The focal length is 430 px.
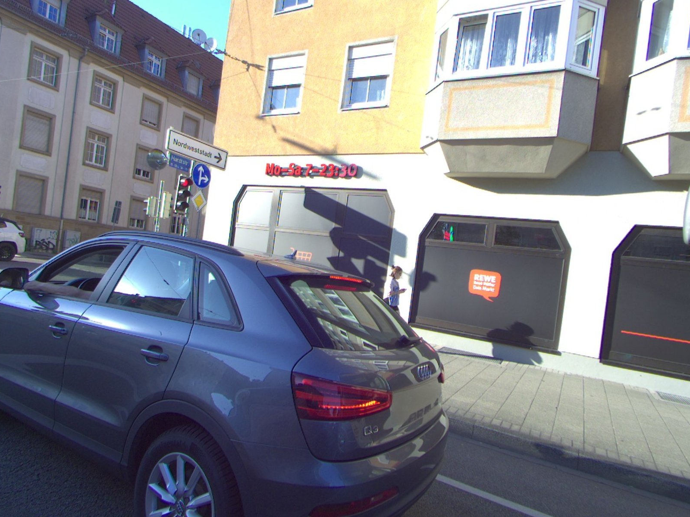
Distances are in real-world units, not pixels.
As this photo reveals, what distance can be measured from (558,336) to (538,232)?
6.99 ft

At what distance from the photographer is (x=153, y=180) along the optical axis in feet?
95.8

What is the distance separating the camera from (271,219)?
11.6 meters

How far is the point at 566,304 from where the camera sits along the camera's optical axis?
8.28 metres

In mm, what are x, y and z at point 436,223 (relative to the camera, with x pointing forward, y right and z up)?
(9550, 2013, 746)

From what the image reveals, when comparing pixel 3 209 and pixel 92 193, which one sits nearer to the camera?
pixel 3 209

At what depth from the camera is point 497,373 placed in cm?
735

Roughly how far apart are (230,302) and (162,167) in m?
7.53

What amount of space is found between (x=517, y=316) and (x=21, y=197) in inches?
1010

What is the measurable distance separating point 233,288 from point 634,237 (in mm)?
8159

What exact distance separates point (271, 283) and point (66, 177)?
90.1 ft

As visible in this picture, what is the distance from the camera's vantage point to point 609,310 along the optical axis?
7.97 meters

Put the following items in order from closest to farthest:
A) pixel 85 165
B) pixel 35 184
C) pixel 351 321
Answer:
pixel 351 321, pixel 35 184, pixel 85 165

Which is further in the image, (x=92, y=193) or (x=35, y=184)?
(x=92, y=193)

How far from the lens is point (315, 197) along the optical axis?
1101 centimetres

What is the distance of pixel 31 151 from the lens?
888 inches

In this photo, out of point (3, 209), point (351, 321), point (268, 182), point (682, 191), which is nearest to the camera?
point (351, 321)

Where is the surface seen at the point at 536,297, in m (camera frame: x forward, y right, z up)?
(8.53, 3.75, -0.74)

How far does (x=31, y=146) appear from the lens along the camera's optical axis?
22.8m

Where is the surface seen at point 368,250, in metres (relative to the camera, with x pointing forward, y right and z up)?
(10.20, 0.55, 0.18)

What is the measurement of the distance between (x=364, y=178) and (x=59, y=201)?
21825 millimetres

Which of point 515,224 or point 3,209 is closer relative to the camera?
point 515,224

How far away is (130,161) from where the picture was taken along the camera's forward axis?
90.6ft
